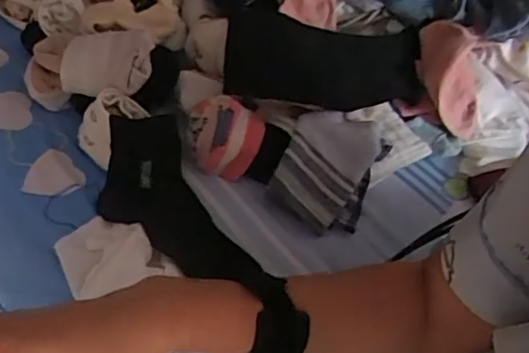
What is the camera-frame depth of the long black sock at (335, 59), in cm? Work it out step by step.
Edge pixels: (224, 58), (421, 82)
Physical size parallel to the image plane ≈ 21.6 cm
Size in the image = √((421 − 224)² + (82 − 58)²) = 198 px
Focal length ≈ 610 px
Distance = focal length × physical size ÷ size in the image = 610 × 21.6 ÷ 198 = 66.5 cm
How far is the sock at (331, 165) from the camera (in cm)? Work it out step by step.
Edge pixels: (344, 113), (307, 225)
Physical size parallel to the image plane ≈ 12.2 cm
Size in the image = √((344 − 307)² + (225 − 113)²) = 118 px
Distance = focal length × physical size ÷ size in the image = 610 × 12.2 ÷ 118 = 63.1 cm
